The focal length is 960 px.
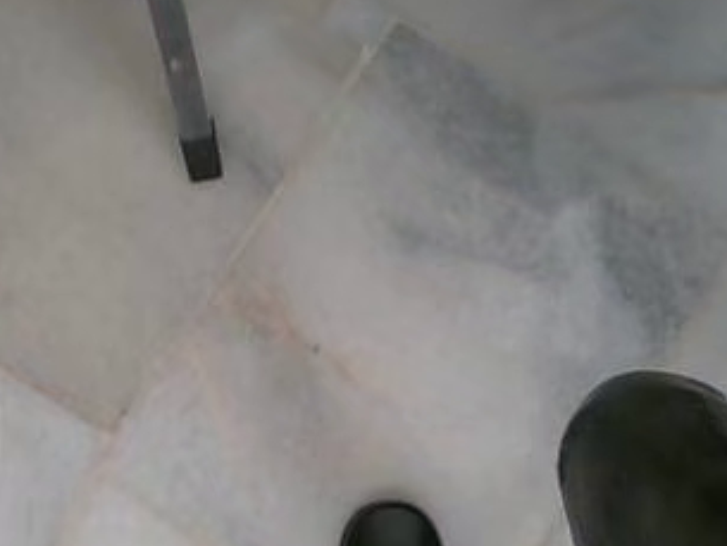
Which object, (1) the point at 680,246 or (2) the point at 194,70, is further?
(1) the point at 680,246

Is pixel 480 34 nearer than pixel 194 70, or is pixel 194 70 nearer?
pixel 194 70

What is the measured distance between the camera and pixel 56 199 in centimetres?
61.4

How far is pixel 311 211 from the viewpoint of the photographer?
0.629 m

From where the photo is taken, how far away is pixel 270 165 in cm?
63.0

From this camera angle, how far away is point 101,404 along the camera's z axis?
23.67 inches

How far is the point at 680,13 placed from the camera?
66.8cm

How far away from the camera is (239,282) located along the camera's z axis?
619mm

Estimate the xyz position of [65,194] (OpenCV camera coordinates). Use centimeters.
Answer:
(-19.3, -5.2, 61.5)

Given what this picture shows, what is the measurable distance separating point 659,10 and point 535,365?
0.239 meters

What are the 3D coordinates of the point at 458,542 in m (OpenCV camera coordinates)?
(0.061, 0.172, 0.612)

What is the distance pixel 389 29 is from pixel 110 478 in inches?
13.39

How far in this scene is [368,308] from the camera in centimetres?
62.5

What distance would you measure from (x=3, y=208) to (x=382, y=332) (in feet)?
0.850

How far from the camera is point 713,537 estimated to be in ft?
0.262

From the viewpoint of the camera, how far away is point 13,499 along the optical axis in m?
0.588

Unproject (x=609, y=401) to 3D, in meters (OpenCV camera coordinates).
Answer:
(0.025, 0.014, 0.104)

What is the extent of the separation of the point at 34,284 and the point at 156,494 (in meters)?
0.158

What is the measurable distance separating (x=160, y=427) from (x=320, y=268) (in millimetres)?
145

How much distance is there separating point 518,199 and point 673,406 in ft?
1.810
